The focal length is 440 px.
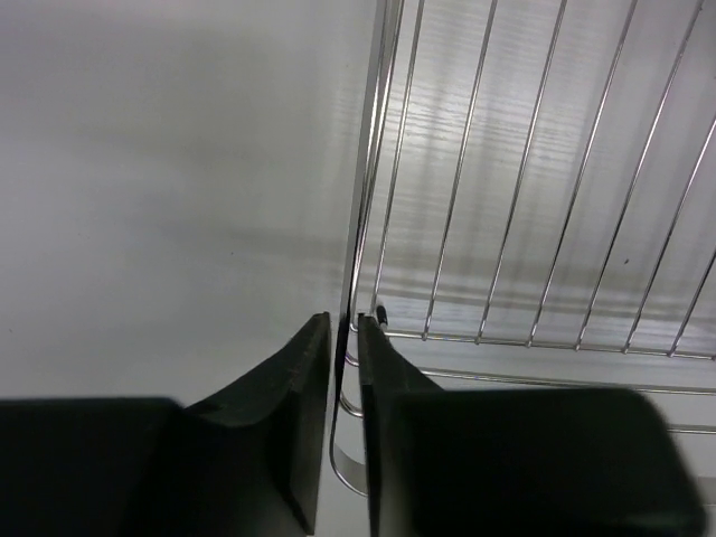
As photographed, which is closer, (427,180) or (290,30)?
(290,30)

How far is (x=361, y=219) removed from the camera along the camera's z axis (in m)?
0.23

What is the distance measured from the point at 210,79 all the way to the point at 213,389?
170 millimetres

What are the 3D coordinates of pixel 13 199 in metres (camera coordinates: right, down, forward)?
(-0.170, -0.034, 0.212)

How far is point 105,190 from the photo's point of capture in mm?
215

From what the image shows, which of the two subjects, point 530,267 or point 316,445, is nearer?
point 316,445

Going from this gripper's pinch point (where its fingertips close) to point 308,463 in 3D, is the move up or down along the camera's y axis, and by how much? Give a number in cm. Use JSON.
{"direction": "down", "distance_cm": 2.4}

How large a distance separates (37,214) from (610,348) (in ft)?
1.10

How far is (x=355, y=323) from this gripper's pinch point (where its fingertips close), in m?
0.10

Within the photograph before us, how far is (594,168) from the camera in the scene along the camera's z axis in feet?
0.78

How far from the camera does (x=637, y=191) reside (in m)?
0.24

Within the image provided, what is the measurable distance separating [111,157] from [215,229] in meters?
0.06

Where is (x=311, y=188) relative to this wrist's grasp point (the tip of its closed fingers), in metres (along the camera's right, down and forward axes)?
(-0.019, -0.060, 0.076)

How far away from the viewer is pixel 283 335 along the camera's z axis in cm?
25.1

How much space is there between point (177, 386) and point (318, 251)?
117 mm

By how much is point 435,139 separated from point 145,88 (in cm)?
14.0

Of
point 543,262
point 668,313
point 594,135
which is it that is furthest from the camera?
point 668,313

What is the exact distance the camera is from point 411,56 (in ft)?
0.69

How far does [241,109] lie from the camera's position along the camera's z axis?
0.21 meters

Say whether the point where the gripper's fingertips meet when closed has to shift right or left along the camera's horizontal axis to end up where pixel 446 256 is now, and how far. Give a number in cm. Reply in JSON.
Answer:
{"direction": "right", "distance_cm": 5.4}

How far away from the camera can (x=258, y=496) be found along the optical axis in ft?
0.19

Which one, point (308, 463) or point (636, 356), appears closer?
point (308, 463)

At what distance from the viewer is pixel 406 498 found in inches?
1.40

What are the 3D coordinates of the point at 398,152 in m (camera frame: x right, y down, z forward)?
(0.019, -0.059, 0.222)

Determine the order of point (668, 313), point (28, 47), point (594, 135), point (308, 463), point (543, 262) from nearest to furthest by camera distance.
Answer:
point (308, 463)
point (28, 47)
point (594, 135)
point (543, 262)
point (668, 313)

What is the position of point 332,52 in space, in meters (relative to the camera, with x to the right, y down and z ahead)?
(-0.014, -0.102, 0.205)

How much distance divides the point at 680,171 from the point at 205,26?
0.847 ft
